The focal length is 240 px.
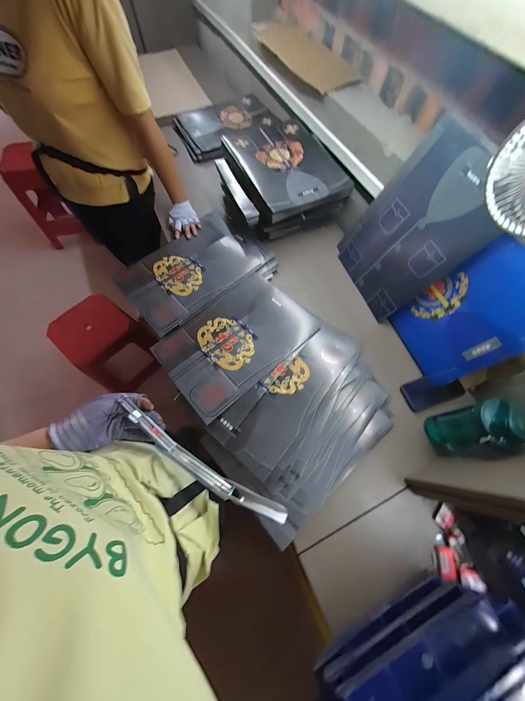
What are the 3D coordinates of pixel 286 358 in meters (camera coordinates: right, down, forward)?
(0.064, 0.020, 0.623)

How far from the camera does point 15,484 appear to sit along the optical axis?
7.51 inches

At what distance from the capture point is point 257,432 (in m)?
0.542

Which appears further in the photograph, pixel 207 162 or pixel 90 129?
pixel 207 162

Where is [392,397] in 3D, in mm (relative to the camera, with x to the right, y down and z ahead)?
(365, 132, 669)

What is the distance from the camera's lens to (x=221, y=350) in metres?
0.627

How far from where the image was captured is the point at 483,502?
38.2 cm

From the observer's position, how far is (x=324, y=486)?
54.7 centimetres

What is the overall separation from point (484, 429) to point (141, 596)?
23.99 inches

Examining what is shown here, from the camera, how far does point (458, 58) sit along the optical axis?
581 millimetres

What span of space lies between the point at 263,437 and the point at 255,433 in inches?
0.79

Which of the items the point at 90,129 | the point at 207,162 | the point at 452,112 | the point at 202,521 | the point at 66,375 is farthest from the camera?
the point at 66,375

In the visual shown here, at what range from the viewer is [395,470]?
607 millimetres

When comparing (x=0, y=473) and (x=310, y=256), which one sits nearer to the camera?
(x=0, y=473)

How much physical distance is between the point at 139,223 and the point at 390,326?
992 mm

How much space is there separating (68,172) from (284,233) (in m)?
0.708

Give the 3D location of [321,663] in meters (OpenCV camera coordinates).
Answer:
(0.108, 0.568, 0.431)

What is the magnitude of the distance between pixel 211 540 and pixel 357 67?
4.669 feet

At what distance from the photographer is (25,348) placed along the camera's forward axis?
185.5cm

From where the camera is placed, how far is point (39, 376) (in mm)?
1921

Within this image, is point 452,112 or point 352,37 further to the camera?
point 352,37

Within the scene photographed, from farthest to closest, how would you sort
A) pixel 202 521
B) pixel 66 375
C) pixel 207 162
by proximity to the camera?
pixel 66 375, pixel 207 162, pixel 202 521

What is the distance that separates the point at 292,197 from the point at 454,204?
428 mm
